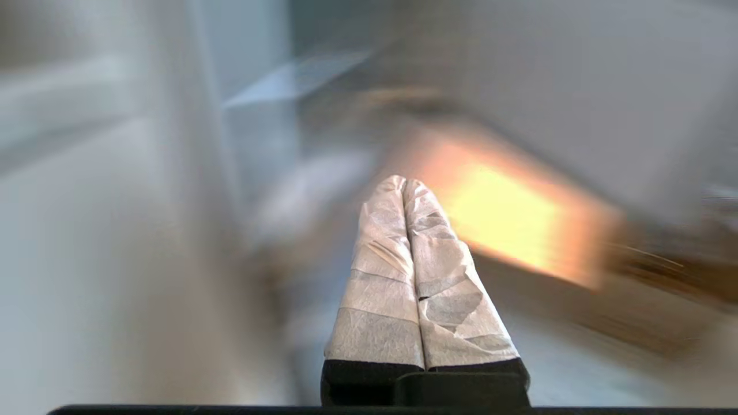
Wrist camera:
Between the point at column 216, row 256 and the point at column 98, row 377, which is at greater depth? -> The point at column 216, row 256.
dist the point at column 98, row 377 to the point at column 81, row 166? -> About 20.0 centimetres.
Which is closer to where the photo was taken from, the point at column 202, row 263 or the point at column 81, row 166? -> The point at column 81, row 166.
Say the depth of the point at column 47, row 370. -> About 29.8 centimetres.
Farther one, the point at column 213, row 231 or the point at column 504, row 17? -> The point at column 504, row 17.
